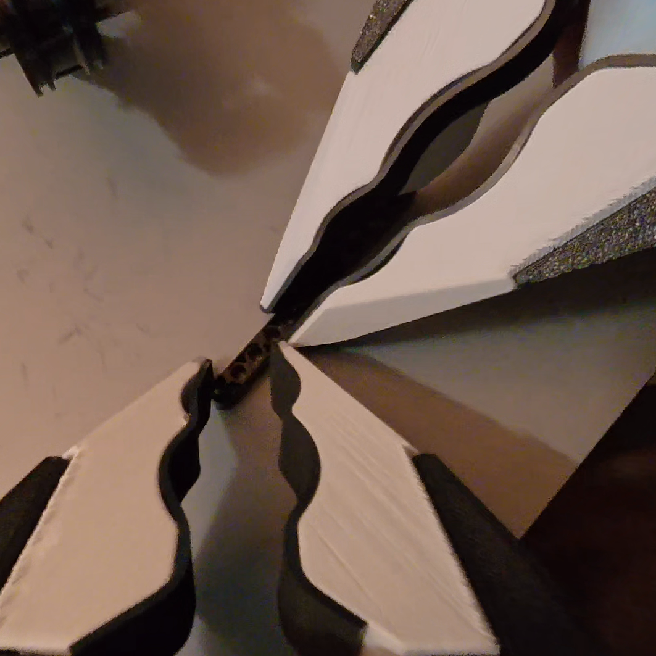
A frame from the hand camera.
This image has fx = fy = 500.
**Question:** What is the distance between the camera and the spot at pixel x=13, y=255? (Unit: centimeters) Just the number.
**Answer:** 16.2

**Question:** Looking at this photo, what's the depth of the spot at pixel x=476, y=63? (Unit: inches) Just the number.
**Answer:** 4.9

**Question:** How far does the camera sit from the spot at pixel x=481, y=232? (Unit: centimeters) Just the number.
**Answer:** 12.4

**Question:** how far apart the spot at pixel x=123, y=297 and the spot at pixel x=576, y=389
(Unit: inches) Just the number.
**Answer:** 5.8

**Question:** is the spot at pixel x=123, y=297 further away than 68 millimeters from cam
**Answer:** Yes.

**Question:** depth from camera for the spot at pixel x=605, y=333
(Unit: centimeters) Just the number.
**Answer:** 17.9

